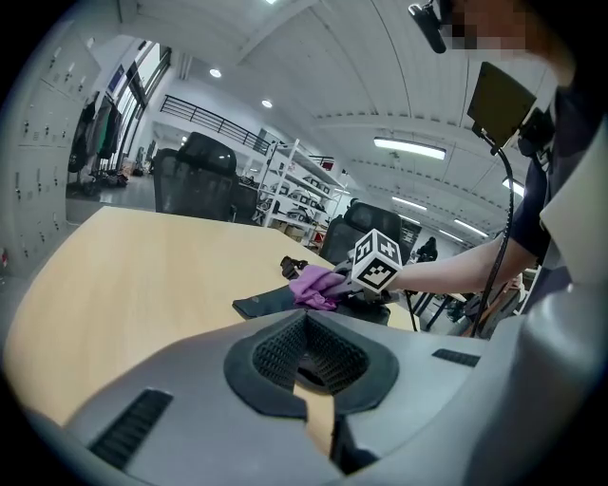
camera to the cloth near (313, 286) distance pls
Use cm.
Estimated at 31.7 cm.
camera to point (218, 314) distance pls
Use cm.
Estimated at 22.9 cm.
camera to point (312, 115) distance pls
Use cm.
Estimated at 255.6 cm.
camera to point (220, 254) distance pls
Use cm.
Estimated at 43.2 cm.
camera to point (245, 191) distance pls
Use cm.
Estimated at 234.9 cm.
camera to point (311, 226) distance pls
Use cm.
Estimated at 338.1 cm.
